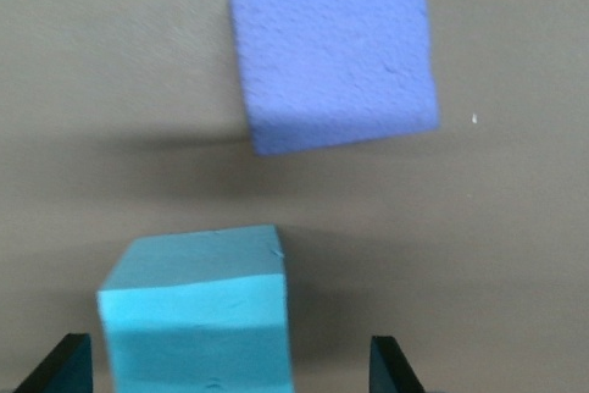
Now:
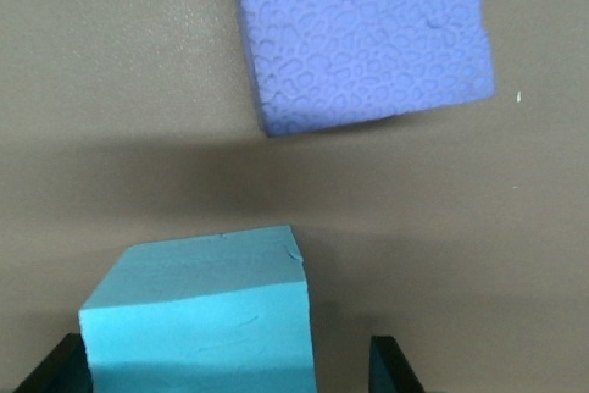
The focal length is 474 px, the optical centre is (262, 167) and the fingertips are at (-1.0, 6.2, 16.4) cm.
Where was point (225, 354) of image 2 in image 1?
[215, 330]
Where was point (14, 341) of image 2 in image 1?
[36, 317]
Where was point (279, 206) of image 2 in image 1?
[267, 208]
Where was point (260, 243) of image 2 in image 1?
[248, 240]
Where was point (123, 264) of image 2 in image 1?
[132, 253]
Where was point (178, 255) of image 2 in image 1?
[178, 248]
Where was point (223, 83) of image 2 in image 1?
[220, 101]
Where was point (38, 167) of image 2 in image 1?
[57, 167]
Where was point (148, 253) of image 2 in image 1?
[153, 245]
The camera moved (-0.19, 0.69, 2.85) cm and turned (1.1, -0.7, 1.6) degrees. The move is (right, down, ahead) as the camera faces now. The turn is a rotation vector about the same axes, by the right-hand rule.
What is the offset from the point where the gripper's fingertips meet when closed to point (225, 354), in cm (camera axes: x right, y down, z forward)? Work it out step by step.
Same point in image 1: (215, 330)
Lens distortion: small
Corrected for the turn = (215, 330) rotated by (-1.1, 0.7, -1.6) degrees = (225, 341)
Shift in y = 341 − 354 = -13 px
Pixels from centre = 341 − 167 = 174 px
Depth = (focal length × move down − pixels from centre × move ahead) / shift = (474 × 0.69 − 174 × 2.85) / (-13) = (327.06 − 495.9) / (-13) = -168.84 / (-13) = 13.0 cm
Right of the camera = (x − centre x) × depth / focal length = (225 − 262) × 13.0 / 474 = -1.0 cm
Down from the camera = (y − centre y) × depth / focal length = (354 − 167) × 13.0 / 474 = 5.1 cm
Offset = (right, down, depth) − fingertips = (-1.0, 5.1, 13.0) − (-1.0, 6.2, 16.4) = (0.0, -1.1, -3.4) cm
Between the fingers? maybe
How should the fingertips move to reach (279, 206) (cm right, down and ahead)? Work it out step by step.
Same point in image 1: (267, 208)
Lens distortion: small, but the point shifts too little to triangulate reliably
Depth by eye ≈ 18.3 cm
Right of the camera = (x − centre x) × depth / focal length = (279 − 262) × 18.3 / 474 = 0.7 cm
Down from the camera = (y − centre y) × depth / focal length = (206 − 167) × 18.3 / 474 = 1.5 cm
Offset = (right, down, depth) − fingertips = (0.7, 1.5, 18.3) − (-1.0, 6.2, 16.4) = (1.7, -4.7, 1.9) cm
Between the fingers? no
